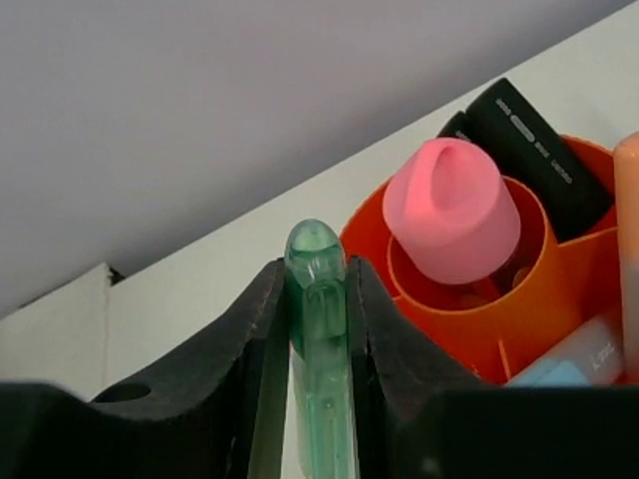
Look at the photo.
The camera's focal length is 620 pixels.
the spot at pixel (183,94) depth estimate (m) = 0.431
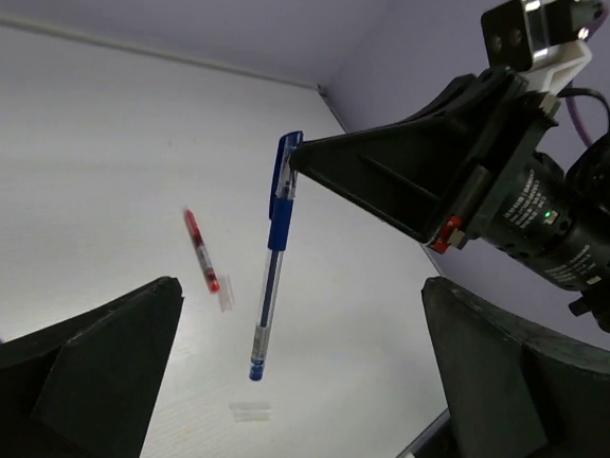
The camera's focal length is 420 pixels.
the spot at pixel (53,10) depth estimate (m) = 0.598
